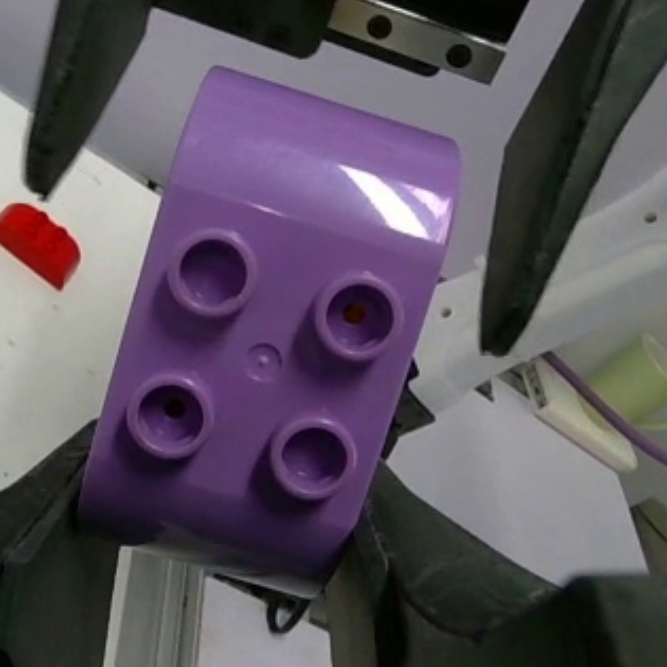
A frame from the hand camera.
I'm curious how wide the purple lego @ (x=301, y=231) is. Tell me briefly.
Answer: 0.031 metres wide.
